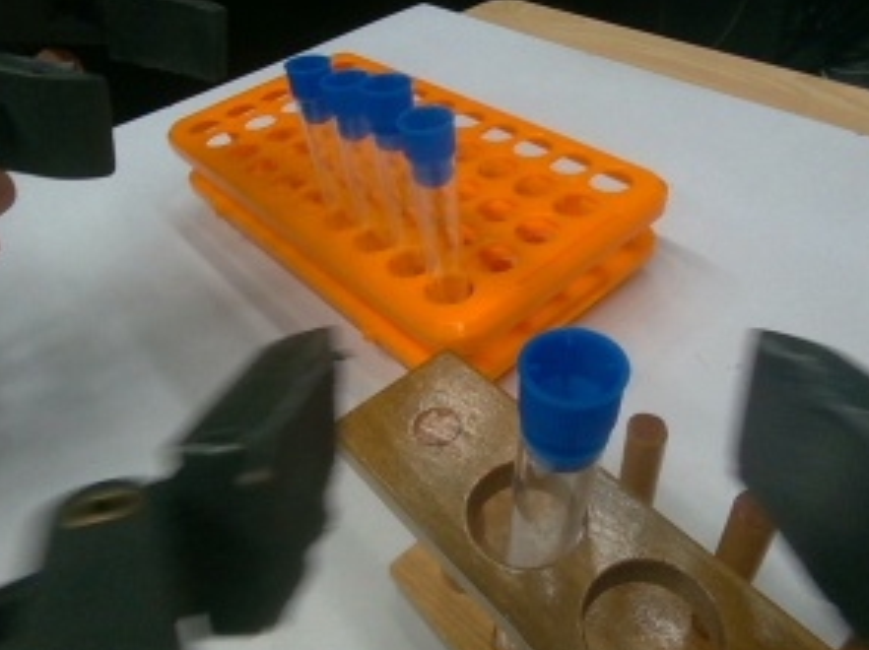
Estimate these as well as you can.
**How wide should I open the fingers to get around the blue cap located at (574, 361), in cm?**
1.4 cm

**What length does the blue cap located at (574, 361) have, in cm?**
2.2 cm

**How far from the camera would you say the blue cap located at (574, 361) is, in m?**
0.096 m

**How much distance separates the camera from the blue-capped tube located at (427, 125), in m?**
0.178 m

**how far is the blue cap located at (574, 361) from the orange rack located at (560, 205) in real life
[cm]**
17.7 cm

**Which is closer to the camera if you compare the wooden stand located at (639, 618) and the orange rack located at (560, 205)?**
the wooden stand

